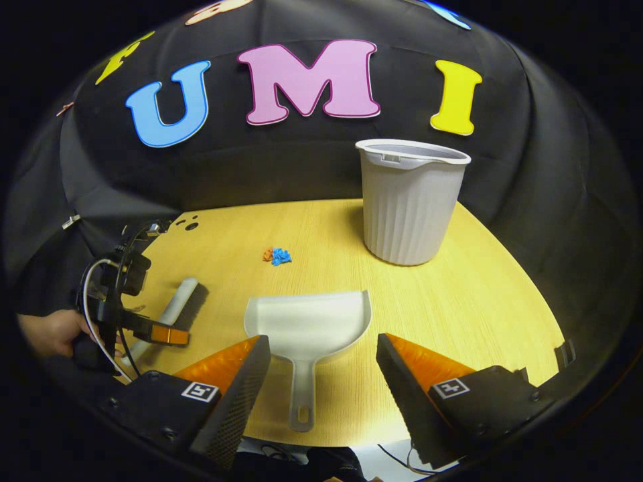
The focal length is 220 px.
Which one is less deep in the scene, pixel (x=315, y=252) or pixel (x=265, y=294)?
pixel (x=265, y=294)
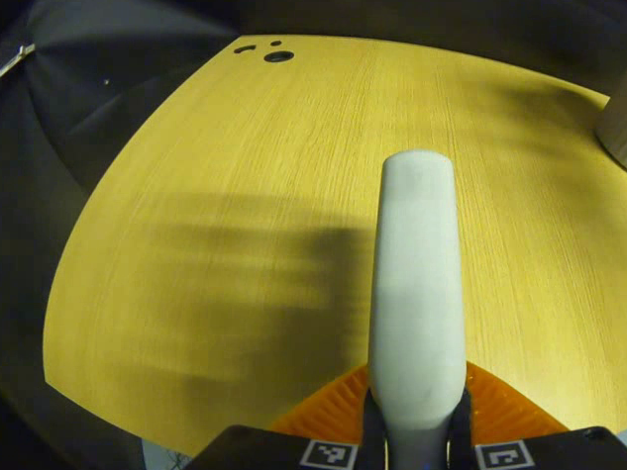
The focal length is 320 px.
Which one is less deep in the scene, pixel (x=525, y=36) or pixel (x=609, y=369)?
pixel (x=609, y=369)
